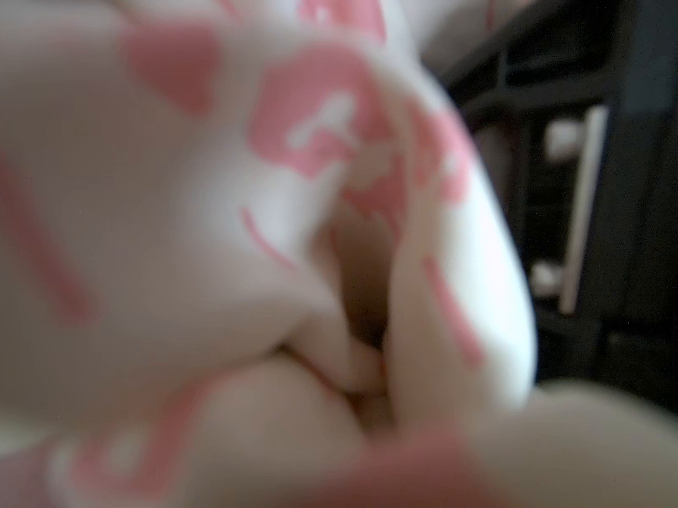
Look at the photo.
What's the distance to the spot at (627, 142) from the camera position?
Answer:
Approx. 6.3 cm
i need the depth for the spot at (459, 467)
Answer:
Approx. 5.0 cm
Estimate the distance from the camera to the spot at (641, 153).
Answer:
Approx. 6.2 cm
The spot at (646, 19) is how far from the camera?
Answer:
Approx. 5.8 cm
